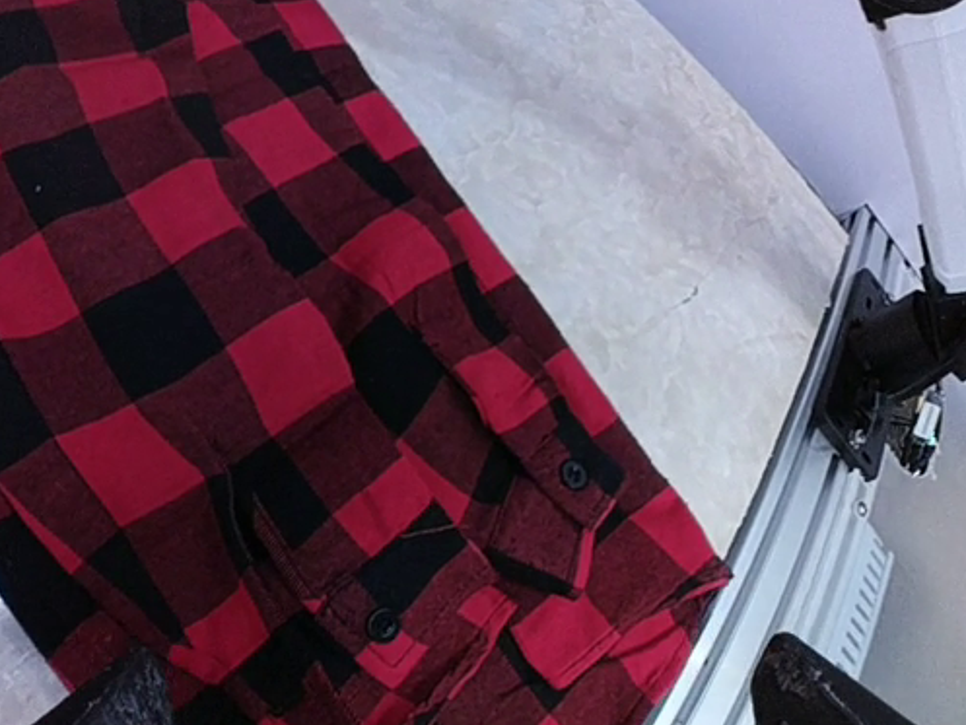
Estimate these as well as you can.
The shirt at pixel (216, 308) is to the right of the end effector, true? no
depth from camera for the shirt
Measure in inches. 9.1
